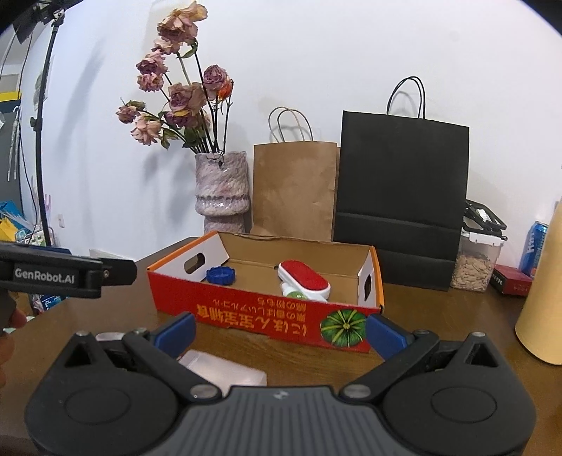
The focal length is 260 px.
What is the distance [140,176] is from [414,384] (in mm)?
961

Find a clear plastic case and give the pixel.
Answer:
(221, 368)

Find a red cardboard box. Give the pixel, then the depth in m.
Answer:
(267, 316), 0.314 m

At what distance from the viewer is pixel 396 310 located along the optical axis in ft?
1.281

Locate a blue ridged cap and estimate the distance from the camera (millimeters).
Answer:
(220, 275), 456 millimeters

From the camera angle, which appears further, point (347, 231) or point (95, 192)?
point (95, 192)

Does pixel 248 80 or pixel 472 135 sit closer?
pixel 472 135

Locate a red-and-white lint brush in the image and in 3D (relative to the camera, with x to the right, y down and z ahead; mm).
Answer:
(305,282), at (37, 47, 418)

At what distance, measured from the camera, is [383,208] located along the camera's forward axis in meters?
0.456

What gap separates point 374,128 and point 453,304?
1.164ft

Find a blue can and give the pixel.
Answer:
[534, 246]

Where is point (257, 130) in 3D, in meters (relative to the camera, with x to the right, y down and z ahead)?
(-0.061, -0.309, 0.603)

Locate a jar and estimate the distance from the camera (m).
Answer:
(474,267), 0.421 m

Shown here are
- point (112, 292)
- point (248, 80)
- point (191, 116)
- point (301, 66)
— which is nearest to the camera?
point (112, 292)

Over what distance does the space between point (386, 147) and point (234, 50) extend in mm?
495

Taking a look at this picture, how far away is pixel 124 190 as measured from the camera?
2.778 feet

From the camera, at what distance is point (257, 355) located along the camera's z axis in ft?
0.979

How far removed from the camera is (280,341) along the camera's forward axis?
0.324 metres

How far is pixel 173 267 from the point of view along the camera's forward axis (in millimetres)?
403

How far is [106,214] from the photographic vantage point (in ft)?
3.067

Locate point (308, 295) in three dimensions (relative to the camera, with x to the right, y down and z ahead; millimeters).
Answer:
(40, 64, 390)

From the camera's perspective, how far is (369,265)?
43.3 cm

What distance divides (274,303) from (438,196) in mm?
351
